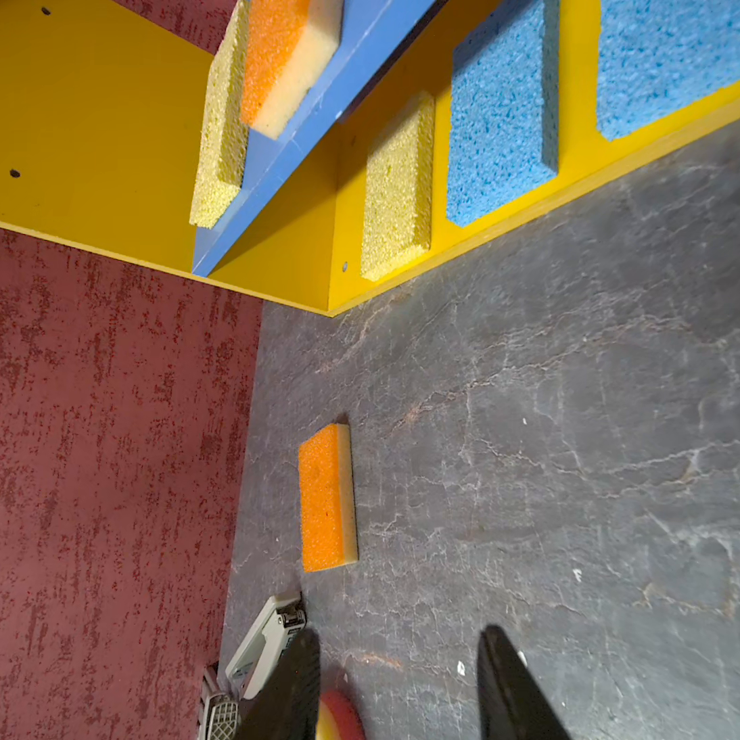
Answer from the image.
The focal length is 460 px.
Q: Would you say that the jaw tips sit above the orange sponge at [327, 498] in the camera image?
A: no
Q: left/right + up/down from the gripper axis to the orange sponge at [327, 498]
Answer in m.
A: left 0.059 meters and down 0.169 meters
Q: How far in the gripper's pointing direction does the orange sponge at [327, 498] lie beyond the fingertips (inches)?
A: 10.4 inches
